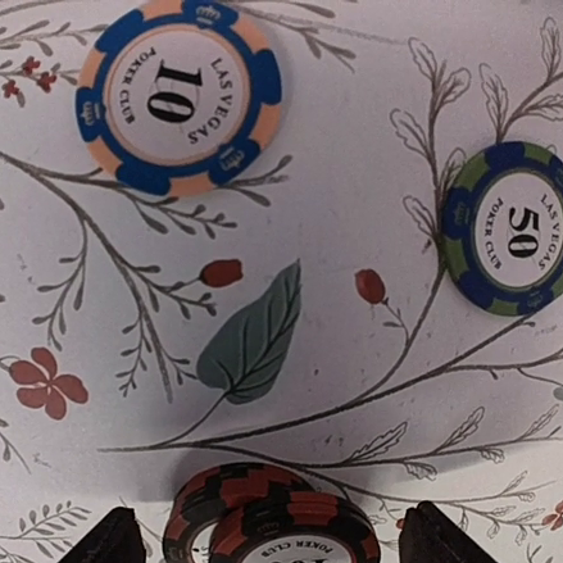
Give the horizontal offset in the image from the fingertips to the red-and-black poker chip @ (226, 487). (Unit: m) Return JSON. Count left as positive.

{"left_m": 0.010}

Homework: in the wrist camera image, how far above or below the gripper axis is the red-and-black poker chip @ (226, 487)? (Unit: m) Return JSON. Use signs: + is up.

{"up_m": 0.013}

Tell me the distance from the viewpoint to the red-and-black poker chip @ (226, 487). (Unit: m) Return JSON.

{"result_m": 0.090}

